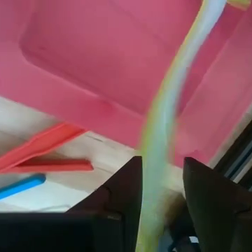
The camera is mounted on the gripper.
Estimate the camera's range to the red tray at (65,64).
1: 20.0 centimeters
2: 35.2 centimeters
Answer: 1
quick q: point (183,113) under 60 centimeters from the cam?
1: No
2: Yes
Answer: 2
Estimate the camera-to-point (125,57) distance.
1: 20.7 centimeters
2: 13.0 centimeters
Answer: 1
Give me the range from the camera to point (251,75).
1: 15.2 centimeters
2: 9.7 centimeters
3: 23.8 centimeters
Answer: 3
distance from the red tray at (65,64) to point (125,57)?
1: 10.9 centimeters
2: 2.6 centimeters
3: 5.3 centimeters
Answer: 3
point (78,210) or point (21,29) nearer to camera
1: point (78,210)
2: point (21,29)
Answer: 1
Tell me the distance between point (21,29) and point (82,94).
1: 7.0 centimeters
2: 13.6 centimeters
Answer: 1
